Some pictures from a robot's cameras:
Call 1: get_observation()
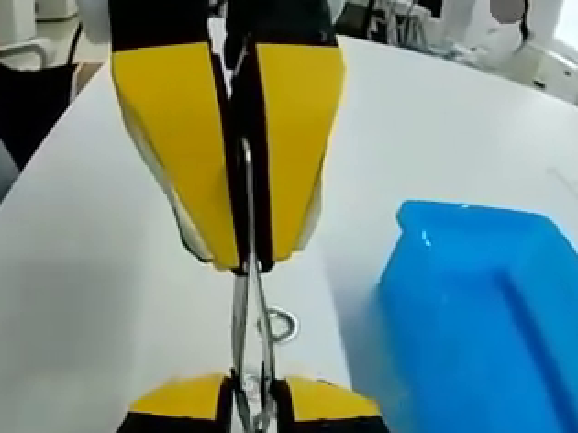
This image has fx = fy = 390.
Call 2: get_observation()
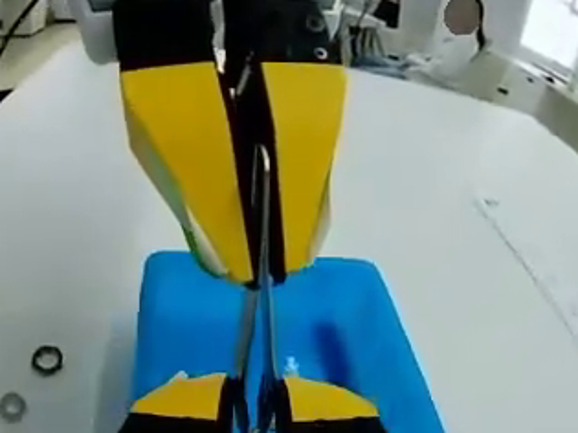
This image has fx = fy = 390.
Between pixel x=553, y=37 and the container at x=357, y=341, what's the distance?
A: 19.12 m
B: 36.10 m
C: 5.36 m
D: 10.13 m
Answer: C
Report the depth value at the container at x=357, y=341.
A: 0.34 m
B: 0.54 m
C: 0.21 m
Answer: C
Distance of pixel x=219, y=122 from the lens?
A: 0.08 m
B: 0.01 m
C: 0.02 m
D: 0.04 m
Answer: A
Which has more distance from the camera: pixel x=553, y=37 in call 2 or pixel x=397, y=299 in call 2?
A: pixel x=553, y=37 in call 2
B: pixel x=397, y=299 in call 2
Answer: A
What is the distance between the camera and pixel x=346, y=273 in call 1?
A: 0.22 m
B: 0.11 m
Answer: A
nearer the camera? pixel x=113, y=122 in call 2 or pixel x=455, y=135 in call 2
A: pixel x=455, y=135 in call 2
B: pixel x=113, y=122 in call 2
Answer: B
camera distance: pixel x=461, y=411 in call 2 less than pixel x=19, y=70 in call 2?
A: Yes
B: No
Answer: A
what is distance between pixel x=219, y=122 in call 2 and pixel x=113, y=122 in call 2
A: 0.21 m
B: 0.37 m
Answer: B
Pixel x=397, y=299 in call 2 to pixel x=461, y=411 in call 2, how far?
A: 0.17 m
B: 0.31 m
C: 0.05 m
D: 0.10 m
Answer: D
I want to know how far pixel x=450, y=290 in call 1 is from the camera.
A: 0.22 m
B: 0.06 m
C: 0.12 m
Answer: A
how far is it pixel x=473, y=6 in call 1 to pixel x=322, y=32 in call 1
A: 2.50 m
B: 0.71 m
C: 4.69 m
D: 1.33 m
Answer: C
